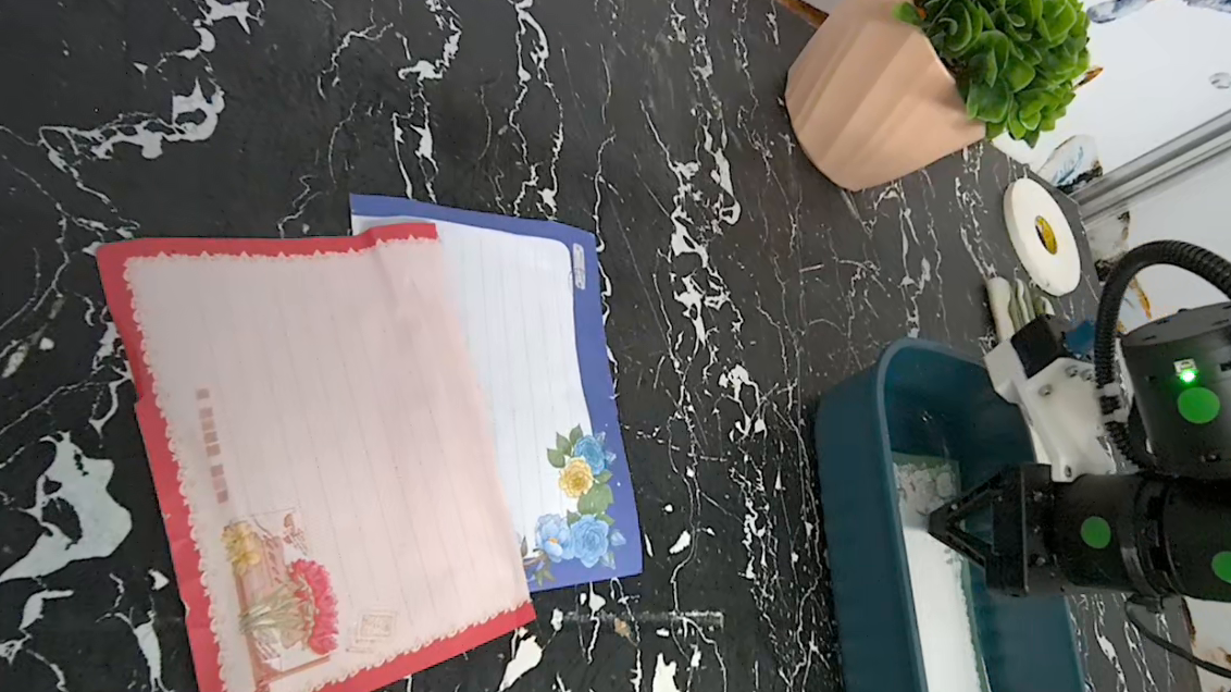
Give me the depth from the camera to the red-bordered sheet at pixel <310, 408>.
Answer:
272 mm.
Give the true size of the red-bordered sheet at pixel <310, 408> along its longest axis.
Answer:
165 mm.
